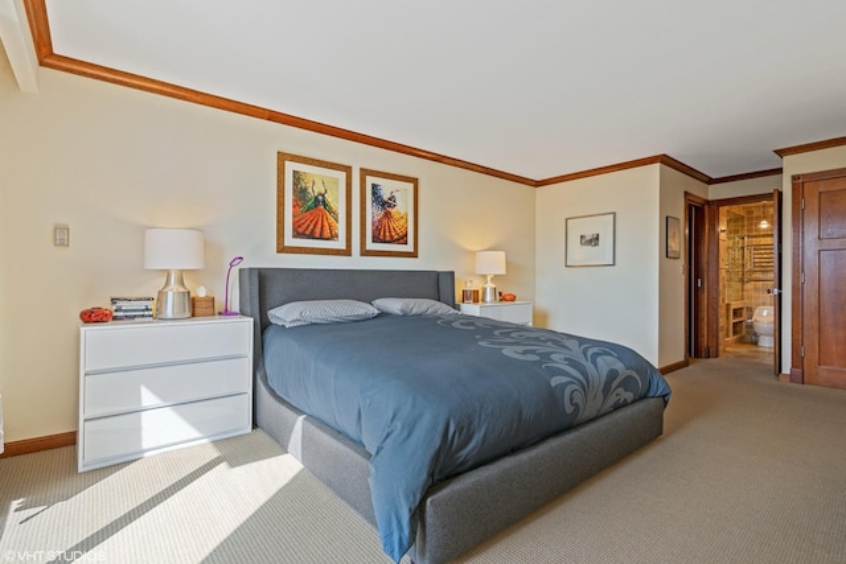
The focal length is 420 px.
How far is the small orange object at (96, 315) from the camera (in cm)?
245.5
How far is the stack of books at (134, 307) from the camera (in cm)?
259.4
